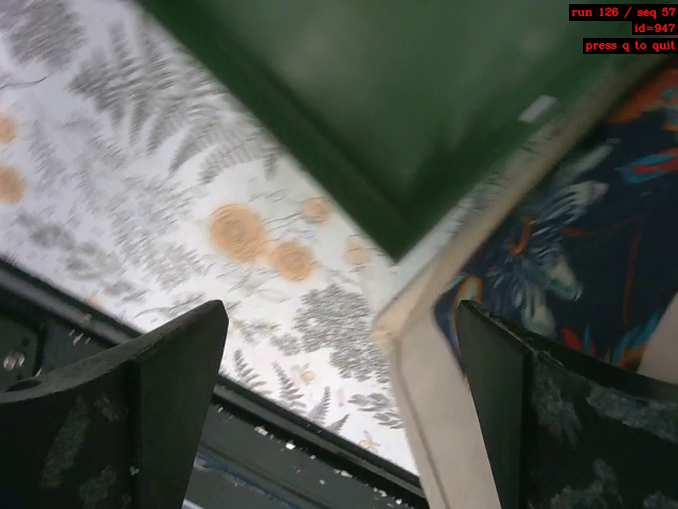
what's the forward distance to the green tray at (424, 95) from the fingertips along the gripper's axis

The green tray at (424, 95) is 131 mm ahead.

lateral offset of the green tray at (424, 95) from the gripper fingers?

Close to 46 mm right.

